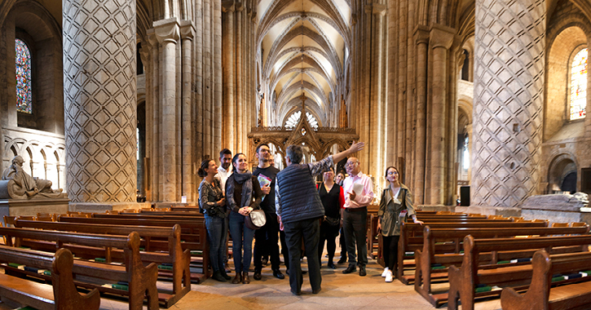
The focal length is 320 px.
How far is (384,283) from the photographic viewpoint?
390 centimetres

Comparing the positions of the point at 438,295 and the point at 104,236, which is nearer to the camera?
the point at 104,236

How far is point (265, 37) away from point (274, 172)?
105 feet

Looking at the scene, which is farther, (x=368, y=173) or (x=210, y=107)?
(x=368, y=173)

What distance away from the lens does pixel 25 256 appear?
2.13 meters

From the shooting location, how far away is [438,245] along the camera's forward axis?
12.2ft

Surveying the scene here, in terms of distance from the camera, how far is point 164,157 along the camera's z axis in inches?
419

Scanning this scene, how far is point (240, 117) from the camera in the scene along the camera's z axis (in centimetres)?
1917

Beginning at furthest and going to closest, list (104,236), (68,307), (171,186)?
1. (171,186)
2. (104,236)
3. (68,307)

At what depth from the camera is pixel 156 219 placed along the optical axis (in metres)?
4.50

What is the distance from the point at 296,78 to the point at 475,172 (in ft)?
145

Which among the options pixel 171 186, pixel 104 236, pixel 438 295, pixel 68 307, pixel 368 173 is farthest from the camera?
pixel 368 173

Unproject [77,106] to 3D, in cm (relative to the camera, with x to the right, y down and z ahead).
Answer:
(-407, -90, 598)

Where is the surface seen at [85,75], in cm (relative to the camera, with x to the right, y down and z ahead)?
(-391, -148, 597)

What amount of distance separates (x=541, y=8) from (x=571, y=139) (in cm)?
1123

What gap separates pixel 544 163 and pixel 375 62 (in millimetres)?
10192

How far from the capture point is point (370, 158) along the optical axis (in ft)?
61.5

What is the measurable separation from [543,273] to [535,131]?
5.16 m

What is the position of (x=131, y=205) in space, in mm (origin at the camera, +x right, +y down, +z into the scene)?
(-3174, 987, 6227)

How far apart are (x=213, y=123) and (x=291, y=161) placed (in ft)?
34.1

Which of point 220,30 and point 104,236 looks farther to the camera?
point 220,30

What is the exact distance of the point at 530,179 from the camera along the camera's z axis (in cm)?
598

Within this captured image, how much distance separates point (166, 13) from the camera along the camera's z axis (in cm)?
1092
